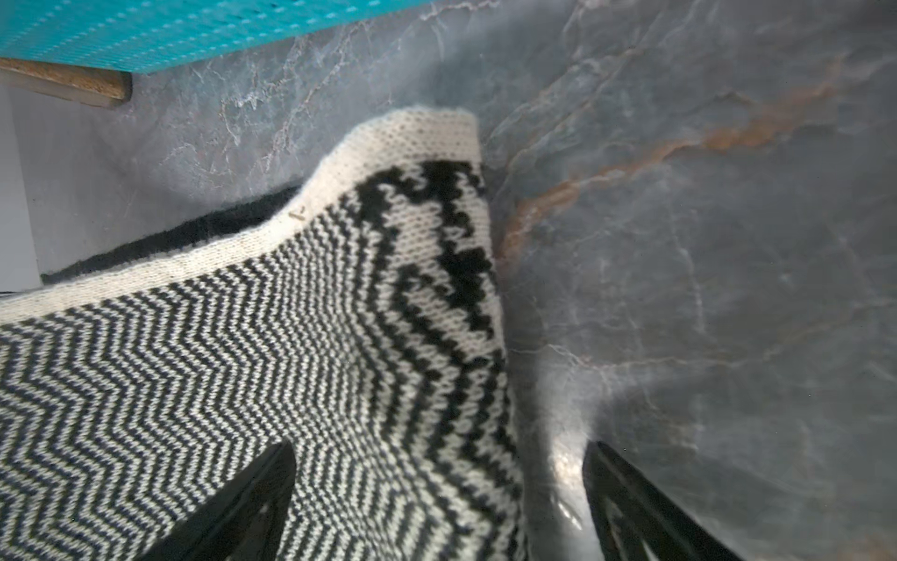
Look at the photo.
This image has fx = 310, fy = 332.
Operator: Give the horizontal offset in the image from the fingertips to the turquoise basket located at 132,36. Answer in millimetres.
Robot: left by 139mm
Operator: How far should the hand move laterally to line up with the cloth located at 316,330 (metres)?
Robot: left by 0.057m
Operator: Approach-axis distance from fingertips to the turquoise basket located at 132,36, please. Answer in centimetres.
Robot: 10.6cm
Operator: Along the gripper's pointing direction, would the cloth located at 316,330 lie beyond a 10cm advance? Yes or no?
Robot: no
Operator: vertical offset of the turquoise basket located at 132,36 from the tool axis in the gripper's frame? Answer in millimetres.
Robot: up by 116mm
